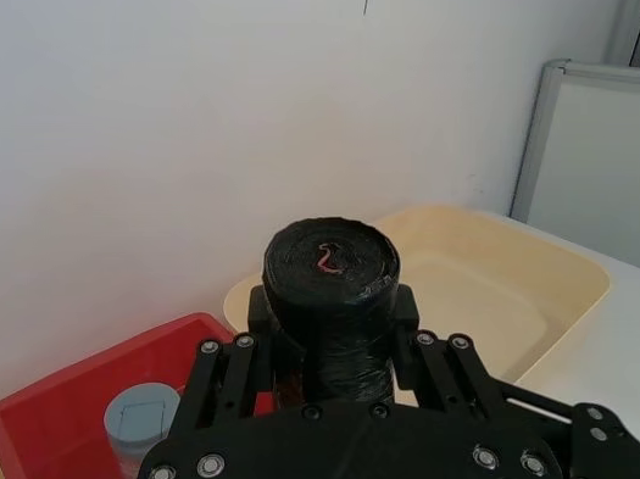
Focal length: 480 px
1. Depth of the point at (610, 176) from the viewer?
87.8 cm
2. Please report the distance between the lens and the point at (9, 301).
37.5 cm
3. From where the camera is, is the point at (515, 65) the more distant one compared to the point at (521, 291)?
Yes
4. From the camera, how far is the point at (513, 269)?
62.5 cm
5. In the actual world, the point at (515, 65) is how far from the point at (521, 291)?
40.1 cm
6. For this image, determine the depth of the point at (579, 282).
56.6 cm
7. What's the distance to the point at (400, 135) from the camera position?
64.8 cm
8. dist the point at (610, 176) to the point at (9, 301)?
94.4 cm
